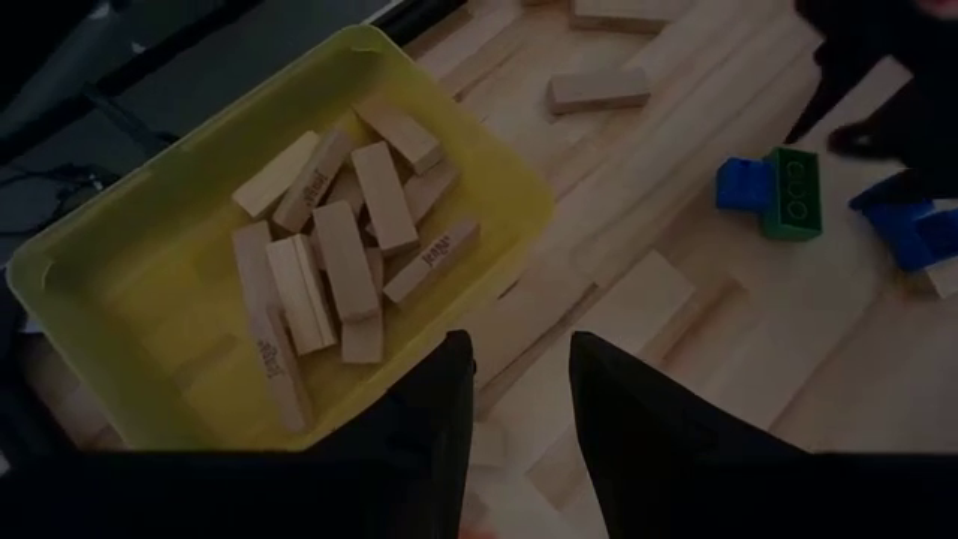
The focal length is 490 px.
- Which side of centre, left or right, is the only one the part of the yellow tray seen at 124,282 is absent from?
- right
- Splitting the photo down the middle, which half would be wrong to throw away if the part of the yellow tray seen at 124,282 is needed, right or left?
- left
